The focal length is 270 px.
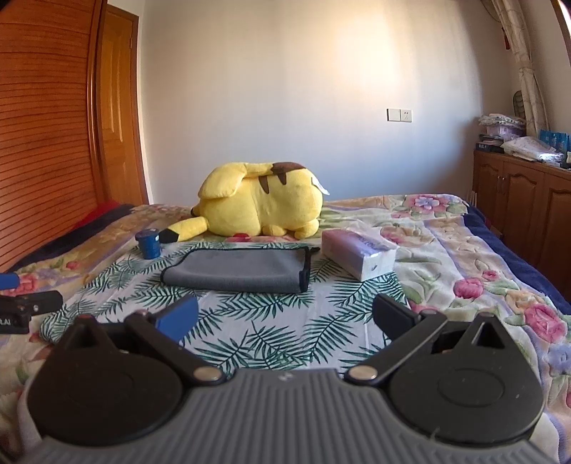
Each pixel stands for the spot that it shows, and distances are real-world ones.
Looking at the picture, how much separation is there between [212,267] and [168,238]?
261 mm

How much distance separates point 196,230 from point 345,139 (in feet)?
4.101

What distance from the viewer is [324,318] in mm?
394

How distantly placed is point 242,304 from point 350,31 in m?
1.809

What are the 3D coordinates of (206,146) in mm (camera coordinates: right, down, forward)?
(-592, -644, 1788)

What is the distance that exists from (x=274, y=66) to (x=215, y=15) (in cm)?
68.3

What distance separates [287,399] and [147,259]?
67.8 centimetres

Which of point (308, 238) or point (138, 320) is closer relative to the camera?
point (138, 320)

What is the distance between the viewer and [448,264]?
0.547 metres

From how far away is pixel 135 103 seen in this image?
164.8cm

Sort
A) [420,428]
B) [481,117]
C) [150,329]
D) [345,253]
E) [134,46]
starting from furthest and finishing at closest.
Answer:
[134,46] → [481,117] → [345,253] → [150,329] → [420,428]

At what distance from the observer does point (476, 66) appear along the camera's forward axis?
123.6 cm

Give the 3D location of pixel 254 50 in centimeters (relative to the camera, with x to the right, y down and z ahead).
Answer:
(-22.8, -126.3, 149.0)

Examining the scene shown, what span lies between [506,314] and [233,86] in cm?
189.0

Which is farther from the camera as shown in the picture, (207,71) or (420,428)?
(207,71)

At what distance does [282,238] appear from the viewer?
0.771 metres

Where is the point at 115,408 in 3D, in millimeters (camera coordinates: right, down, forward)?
(-36, 37, 38)

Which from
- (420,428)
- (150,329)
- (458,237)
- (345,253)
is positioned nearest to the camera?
(420,428)

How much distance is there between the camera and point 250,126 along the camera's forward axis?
5.559 feet

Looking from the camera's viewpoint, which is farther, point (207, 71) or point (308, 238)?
point (207, 71)

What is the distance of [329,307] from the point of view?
42.1 cm

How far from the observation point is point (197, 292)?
47.5cm

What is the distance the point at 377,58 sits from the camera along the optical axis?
1.394 meters
